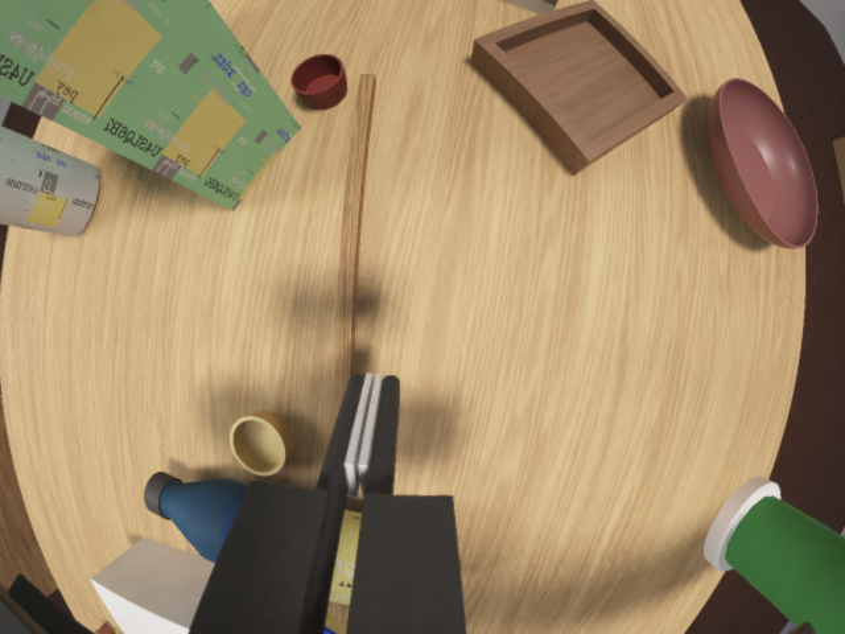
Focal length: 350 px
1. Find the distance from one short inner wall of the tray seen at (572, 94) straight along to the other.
Approx. 95 millimeters.
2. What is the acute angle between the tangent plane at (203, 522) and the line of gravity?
Approx. 57°.
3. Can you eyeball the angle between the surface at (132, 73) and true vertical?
Approx. 0°.
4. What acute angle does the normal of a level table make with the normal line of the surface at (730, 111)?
Approx. 40°.
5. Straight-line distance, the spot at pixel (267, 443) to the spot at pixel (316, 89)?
Approx. 217 millimeters.
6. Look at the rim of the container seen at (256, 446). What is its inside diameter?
Approx. 32 millimeters.
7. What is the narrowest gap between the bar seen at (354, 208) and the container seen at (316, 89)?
Approx. 8 millimeters.
